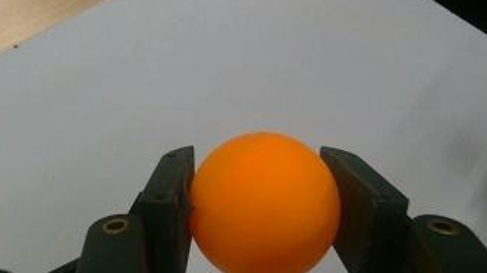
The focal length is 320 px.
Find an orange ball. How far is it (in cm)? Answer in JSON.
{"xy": [264, 194], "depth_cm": 8.0}
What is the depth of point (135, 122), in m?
0.25
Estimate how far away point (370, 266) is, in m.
0.08
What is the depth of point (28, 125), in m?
0.23
